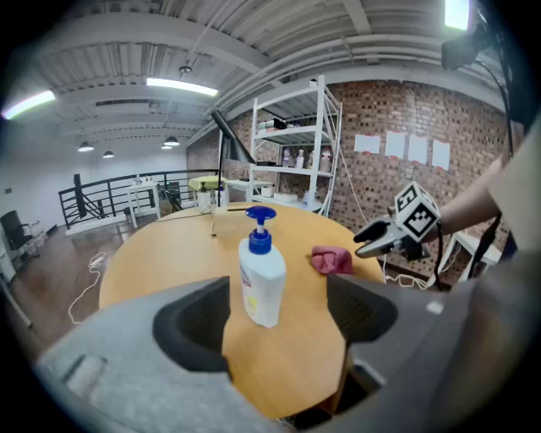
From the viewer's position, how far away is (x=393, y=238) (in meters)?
0.20

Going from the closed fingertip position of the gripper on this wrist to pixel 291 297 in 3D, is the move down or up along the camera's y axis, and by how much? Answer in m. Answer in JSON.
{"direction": "down", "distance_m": 0.121}

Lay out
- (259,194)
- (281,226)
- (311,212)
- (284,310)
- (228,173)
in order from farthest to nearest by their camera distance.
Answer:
1. (228,173)
2. (259,194)
3. (311,212)
4. (281,226)
5. (284,310)

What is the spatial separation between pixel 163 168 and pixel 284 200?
17.361ft

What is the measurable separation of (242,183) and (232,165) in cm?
123.0

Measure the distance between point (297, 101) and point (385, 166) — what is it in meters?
1.17

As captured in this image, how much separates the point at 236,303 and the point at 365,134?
68.98 inches

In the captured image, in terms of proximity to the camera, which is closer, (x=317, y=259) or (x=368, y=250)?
(x=368, y=250)

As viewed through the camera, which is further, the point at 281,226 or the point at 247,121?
the point at 247,121

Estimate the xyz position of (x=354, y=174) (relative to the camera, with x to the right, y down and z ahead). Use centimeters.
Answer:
(91.0, -47.1, 130.7)

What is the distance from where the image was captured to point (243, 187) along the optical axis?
1.94 metres

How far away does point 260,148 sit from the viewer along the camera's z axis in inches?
88.02

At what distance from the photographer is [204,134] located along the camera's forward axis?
3.54 m

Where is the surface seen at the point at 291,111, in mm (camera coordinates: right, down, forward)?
(197, -1360, 1388)

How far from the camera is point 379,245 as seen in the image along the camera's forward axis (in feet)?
0.73

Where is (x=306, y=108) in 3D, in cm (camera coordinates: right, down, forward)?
(36.8, -129.5, 126.0)

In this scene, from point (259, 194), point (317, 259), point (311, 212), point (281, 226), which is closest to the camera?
point (317, 259)

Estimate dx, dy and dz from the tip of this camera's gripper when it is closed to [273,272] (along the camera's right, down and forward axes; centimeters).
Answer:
(-1.1, 1.4, 3.1)

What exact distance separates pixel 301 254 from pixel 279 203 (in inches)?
43.59

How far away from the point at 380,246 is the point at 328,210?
1.45m

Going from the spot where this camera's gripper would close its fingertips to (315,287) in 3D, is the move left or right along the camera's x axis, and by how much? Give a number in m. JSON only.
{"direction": "right", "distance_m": 0.085}

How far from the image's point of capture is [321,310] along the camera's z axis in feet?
0.69

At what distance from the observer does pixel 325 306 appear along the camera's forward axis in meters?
0.22

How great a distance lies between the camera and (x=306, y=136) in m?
1.26

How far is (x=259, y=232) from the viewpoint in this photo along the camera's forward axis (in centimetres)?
15.1

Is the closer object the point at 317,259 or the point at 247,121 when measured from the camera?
the point at 317,259

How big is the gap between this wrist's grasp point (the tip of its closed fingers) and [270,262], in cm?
4.0
